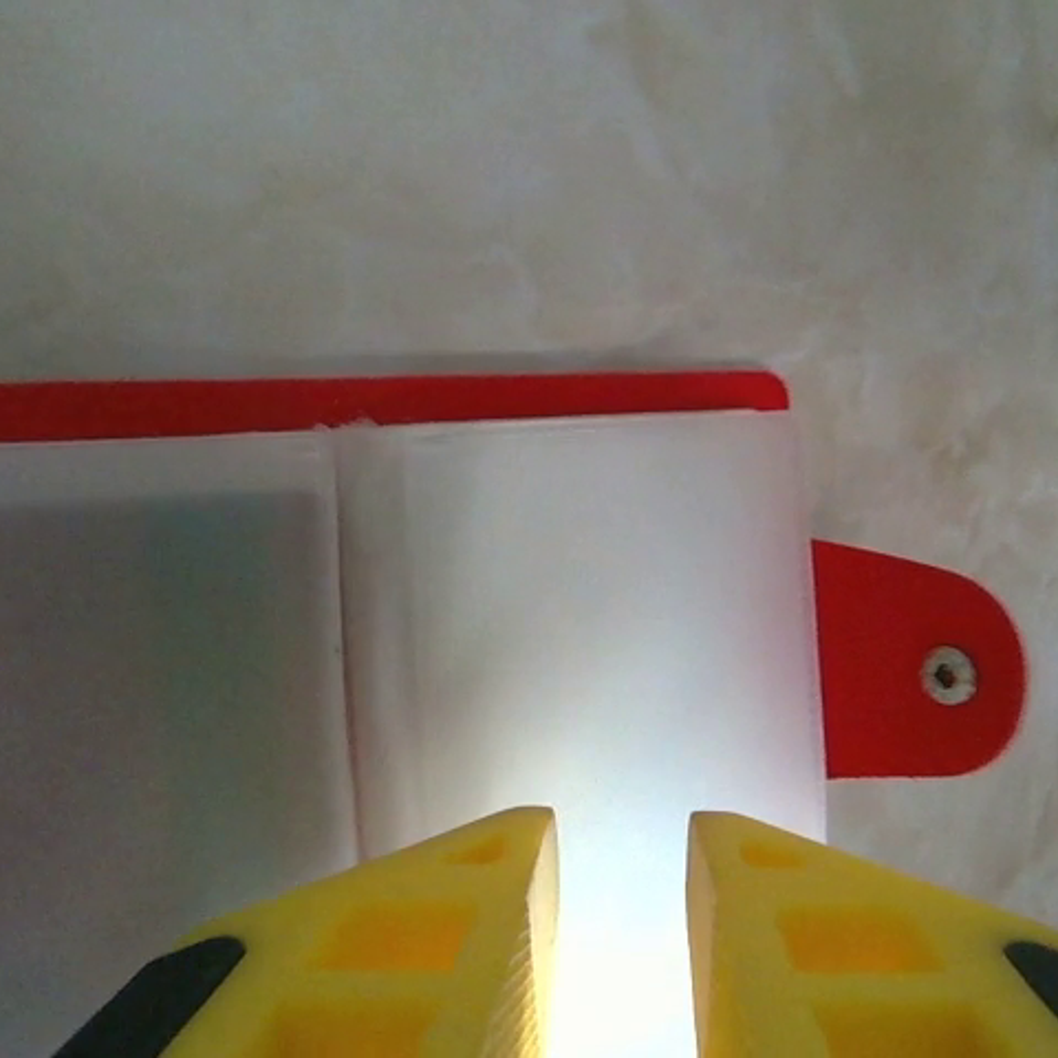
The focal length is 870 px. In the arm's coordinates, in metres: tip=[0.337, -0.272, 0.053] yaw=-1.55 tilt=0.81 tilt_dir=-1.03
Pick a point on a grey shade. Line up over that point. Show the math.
Grey shade: at (124, 706)
Spot straight below the gripper: (485, 782)
Error right in the picture ≈ -0.042 m
Error up in the picture ≈ 0.018 m
Picture right, in the arm's axes = (cos(yaw), sin(yaw)) = (cos(-1.55), sin(-1.55)) = (0.021, -1.000)
Picture up, in the arm's axes = (-sin(yaw), cos(yaw)) = (1.000, 0.021)
Move = error right × picture right + error up × picture up = -0.042 × (0.021, -1.000) + 0.018 × (1.000, 0.021) = (0.017, 0.042) m
Target = tip + move = (0.337, -0.272) + (0.017, 0.042) = (0.354, -0.230) m
Distance to move = √(0.017² + 0.042²) = 0.045 m
Lined up before the move (within 0.02 m)? 0.045 ≥ 0.02, so no
